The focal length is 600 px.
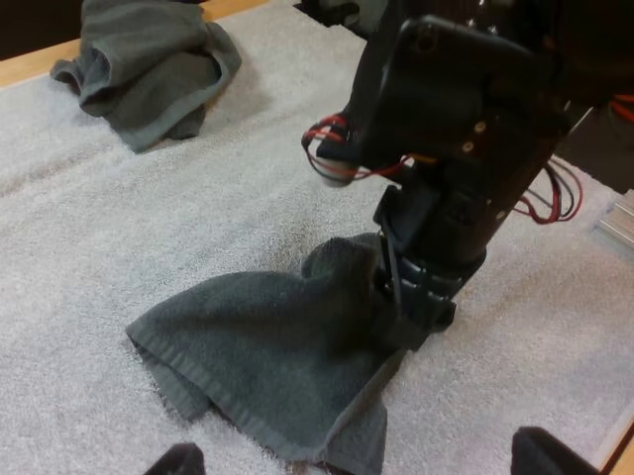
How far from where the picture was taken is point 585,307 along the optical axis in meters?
0.47

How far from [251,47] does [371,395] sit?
0.42m

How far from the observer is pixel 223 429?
0.37m

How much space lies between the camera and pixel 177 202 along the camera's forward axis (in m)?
0.48

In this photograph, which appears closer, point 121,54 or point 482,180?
point 482,180

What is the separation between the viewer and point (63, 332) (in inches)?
15.21

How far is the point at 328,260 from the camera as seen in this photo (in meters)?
0.43

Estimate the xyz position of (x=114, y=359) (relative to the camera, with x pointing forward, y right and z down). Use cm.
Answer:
(38.1, -13.6, 7.0)

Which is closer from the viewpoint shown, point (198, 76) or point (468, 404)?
point (468, 404)

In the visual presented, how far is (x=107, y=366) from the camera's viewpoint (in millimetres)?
378

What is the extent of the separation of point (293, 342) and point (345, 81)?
338 mm

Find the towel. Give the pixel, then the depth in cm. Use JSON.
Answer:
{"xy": [268, 367], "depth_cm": 39.5}

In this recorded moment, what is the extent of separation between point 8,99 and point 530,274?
0.46m

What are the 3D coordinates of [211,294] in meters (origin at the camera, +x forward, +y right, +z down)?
(0.415, -0.082, 0.032)

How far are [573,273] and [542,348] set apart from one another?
8.6 centimetres

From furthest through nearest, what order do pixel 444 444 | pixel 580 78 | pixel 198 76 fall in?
pixel 198 76 > pixel 444 444 > pixel 580 78

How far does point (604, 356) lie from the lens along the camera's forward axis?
44.8 cm

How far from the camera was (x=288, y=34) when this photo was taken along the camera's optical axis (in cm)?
68.4
